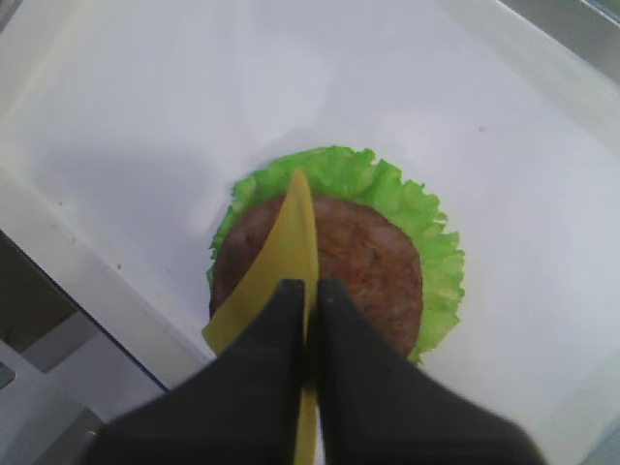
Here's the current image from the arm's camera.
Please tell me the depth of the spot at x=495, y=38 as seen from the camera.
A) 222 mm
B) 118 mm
A) 222 mm
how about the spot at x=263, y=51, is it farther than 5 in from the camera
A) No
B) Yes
B) Yes
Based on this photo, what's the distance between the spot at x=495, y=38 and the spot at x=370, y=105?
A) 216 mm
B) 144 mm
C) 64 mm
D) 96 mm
C) 64 mm
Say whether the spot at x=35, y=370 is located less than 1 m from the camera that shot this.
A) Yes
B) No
A) Yes
